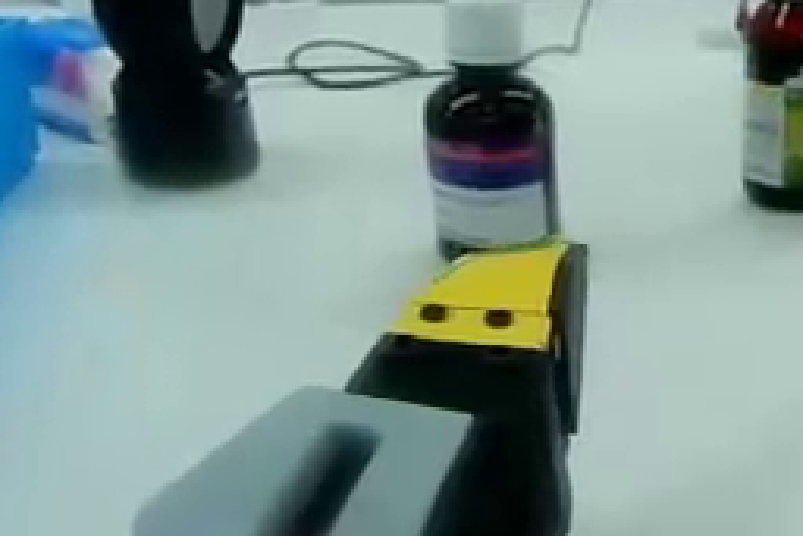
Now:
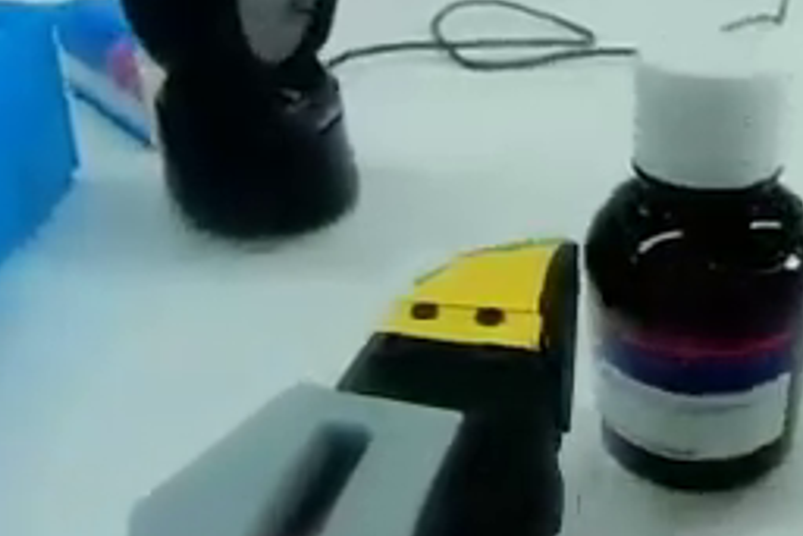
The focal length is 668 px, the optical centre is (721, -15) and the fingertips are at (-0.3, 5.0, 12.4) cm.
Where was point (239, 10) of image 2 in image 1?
[191, 11]
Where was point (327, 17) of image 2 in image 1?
[235, 26]
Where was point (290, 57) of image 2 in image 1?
[214, 50]
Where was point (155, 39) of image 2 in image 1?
[114, 39]
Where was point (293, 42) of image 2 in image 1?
[214, 40]
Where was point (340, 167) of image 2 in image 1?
[249, 143]
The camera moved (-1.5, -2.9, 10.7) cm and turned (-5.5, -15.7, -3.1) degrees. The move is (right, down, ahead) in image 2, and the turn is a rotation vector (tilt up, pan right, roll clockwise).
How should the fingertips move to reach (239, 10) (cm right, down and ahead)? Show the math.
In image 1: (191, 11)
Lens distortion: too large to triangulate
Depth: about 17.2 cm
Right of the camera: about -15.3 cm
Down from the camera: about 0.8 cm
Offset = (right, down, depth) - fingertips = (-15.3, 0.8, 17.2) - (-0.3, 5.0, 12.4) = (-15.0, -4.2, 4.8) cm
Is that point where the fingertips would close? no
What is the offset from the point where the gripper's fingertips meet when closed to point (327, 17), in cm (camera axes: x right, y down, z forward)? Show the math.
In image 1: (235, 26)
Lens distortion: too large to triangulate
Depth: about 22.0 cm
Right of the camera: about -14.8 cm
Down from the camera: about 1.2 cm
Offset = (right, down, depth) - fingertips = (-14.8, 1.2, 22.0) - (-0.3, 5.0, 12.4) = (-14.5, -3.8, 9.6) cm
Is that point where the fingertips would close? no
